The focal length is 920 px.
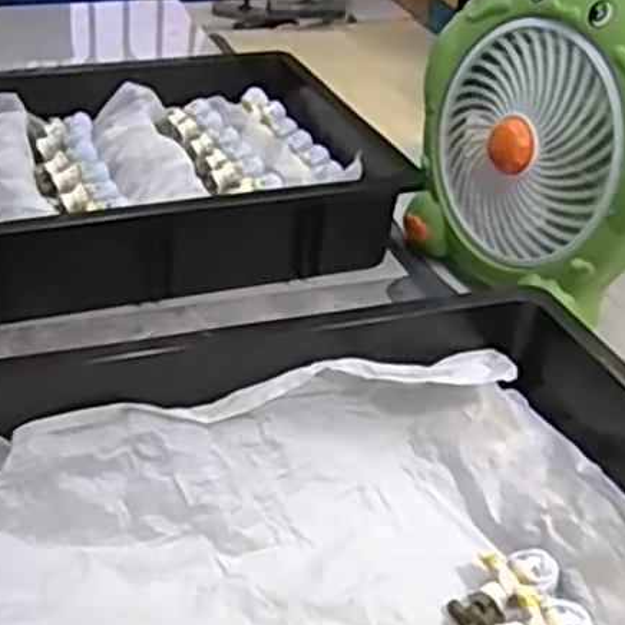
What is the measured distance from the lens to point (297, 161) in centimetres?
79.3

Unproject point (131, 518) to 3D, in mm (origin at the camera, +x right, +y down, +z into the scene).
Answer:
(-98, 111, 488)

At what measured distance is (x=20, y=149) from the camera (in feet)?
2.570

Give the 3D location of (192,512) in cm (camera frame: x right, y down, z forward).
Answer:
(-6.5, 10.8, 49.1)

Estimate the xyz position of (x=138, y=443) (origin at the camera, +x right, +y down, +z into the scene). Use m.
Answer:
(-0.096, 0.073, 0.501)

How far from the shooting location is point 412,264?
771 millimetres

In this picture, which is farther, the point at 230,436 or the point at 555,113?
the point at 555,113

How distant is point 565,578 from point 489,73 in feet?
1.265

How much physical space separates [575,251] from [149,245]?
0.964 ft

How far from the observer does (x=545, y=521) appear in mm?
510

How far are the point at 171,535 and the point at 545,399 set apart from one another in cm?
25.8

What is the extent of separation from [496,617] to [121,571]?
0.193m

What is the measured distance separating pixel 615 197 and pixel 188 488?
0.333 metres

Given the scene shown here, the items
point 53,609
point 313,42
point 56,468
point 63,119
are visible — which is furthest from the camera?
point 313,42

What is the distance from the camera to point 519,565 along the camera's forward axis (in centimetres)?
48.4

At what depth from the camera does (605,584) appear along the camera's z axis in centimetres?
47.8

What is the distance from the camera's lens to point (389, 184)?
27.78 inches

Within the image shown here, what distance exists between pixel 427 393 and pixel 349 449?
0.065 meters

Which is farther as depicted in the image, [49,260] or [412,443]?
[49,260]

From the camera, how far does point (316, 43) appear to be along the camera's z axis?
1.247 meters

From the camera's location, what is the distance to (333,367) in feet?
1.785

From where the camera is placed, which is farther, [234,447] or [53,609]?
[234,447]

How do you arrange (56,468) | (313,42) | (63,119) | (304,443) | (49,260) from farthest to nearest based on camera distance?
(313,42) > (63,119) > (49,260) > (304,443) > (56,468)
